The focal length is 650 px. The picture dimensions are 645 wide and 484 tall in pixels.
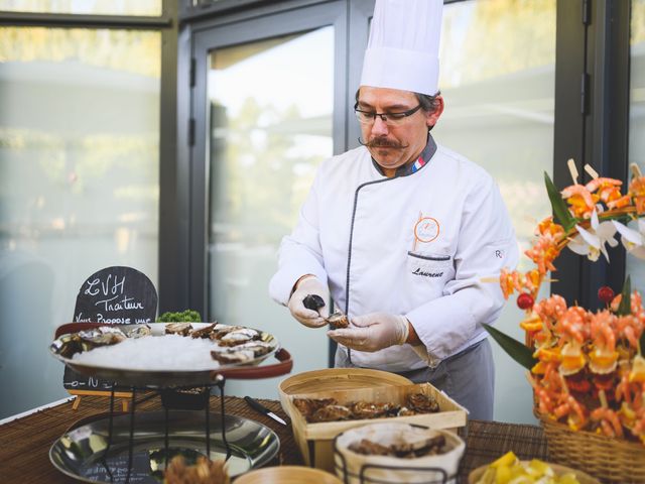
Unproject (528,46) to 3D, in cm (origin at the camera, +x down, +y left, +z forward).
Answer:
(-81, -86, 271)

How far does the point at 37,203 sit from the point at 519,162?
2.80 m

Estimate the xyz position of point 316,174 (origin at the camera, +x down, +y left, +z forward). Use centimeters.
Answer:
(-25, 2, 239)

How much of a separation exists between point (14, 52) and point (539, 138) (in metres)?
3.03

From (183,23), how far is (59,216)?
1362mm

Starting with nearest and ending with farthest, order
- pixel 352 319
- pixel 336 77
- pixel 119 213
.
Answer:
1. pixel 352 319
2. pixel 336 77
3. pixel 119 213

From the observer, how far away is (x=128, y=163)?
3.88 meters

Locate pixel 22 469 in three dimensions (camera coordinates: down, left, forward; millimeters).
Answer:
(468, 618, 1339)

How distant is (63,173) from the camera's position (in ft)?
12.8

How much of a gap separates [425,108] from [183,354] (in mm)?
1176

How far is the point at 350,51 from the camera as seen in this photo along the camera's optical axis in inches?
124

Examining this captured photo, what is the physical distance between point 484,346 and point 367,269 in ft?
1.58

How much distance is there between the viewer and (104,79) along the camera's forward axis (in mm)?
3844

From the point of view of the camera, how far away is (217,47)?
3611mm

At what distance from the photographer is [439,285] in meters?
2.01

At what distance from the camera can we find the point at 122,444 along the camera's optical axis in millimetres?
1418

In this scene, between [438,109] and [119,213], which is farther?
[119,213]

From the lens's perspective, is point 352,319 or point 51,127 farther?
point 51,127

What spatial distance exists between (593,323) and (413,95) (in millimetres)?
1101

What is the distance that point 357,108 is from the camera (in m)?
2.05

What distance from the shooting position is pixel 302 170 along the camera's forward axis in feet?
11.4

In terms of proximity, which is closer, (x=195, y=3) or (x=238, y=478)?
(x=238, y=478)

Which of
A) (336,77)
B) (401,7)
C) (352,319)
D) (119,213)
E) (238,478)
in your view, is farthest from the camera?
(119,213)
